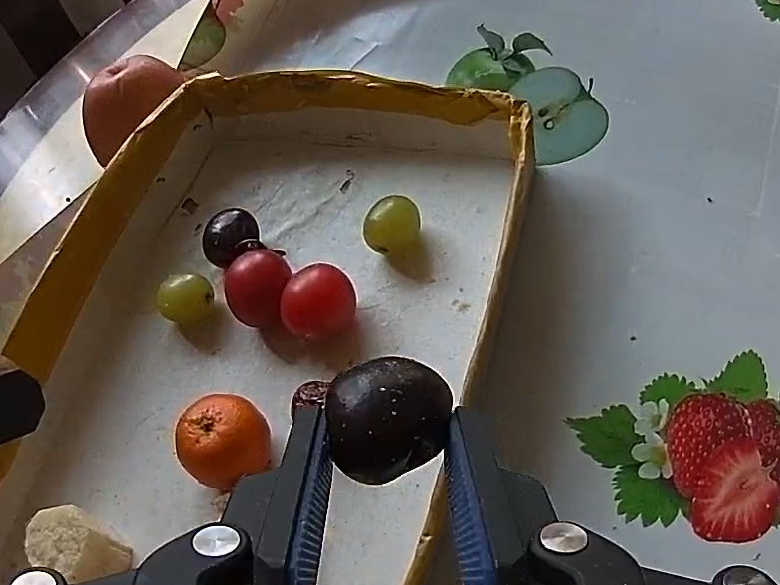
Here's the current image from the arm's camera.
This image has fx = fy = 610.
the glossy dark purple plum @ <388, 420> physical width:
2.4 centimeters
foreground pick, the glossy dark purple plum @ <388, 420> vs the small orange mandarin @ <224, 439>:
The glossy dark purple plum
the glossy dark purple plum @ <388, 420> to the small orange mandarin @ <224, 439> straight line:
11.0 centimeters
